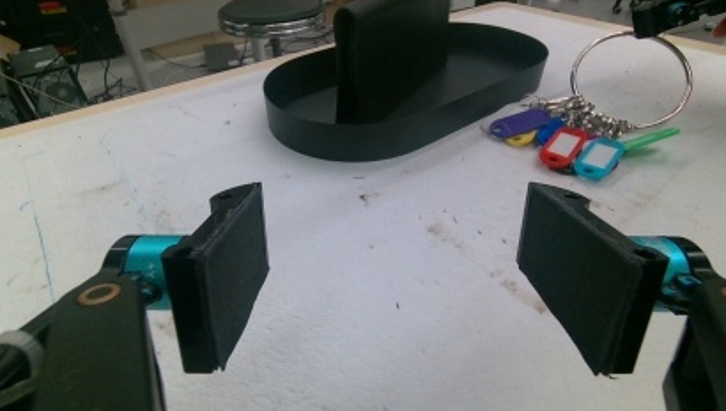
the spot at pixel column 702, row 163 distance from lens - 0.275 meters
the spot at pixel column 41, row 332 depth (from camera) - 0.063 meters
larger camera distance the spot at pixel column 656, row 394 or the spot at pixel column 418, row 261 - The spot at pixel column 418, row 261
